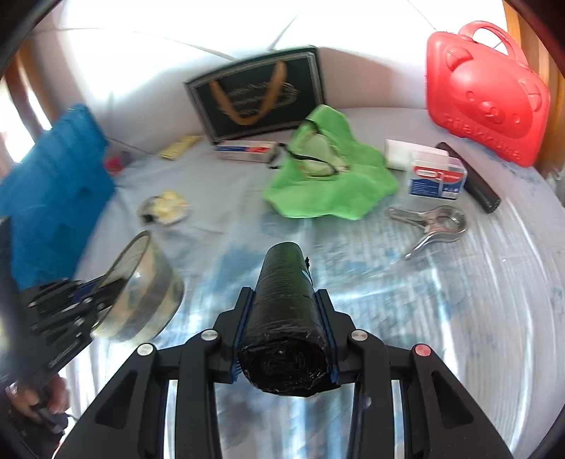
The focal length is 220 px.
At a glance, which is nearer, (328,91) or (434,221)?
(434,221)

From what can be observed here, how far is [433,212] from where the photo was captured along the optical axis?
0.712 feet

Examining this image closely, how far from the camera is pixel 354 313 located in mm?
196

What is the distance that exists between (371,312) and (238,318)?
15.2 cm

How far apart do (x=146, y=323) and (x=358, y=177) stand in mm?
280

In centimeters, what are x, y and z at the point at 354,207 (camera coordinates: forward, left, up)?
(24.3, -8.4, 3.7)

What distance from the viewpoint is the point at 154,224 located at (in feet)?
1.151

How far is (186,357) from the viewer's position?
0.201ft

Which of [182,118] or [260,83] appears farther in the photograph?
[182,118]

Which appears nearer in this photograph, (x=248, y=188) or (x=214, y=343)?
(x=214, y=343)

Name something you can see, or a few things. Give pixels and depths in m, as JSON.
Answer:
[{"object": "metal clip", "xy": [429, 222], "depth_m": 0.211}, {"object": "black bag roll", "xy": [284, 317], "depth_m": 0.077}]

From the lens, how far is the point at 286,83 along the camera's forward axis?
1.121ft

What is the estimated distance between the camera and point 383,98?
0.441 meters

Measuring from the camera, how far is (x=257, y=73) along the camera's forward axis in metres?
0.325

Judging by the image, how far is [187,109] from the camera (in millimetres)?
493

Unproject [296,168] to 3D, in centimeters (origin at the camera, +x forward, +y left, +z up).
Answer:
(28.4, -1.9, 9.6)

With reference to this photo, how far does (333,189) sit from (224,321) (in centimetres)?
21.6

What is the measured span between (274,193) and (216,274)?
0.417 ft
